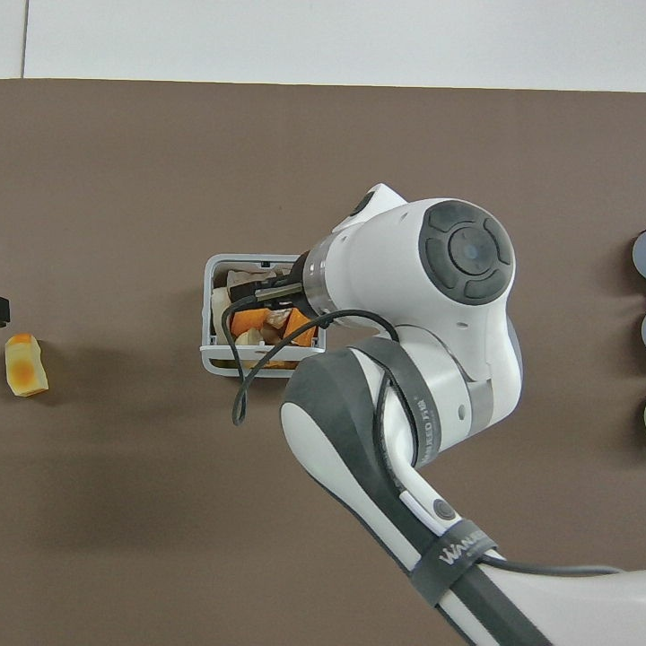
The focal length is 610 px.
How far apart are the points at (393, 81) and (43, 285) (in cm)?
60.3
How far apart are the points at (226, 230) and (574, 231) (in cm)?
50.8
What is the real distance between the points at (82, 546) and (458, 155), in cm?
77.8
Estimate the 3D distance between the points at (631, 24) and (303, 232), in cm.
61.4
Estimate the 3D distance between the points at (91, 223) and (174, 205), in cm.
12.3
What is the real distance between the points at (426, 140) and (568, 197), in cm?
22.3
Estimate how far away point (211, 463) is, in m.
0.854
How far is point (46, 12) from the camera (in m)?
0.941
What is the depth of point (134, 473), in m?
0.850
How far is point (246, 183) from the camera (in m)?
0.907
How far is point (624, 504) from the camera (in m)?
0.853
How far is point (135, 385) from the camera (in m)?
0.863
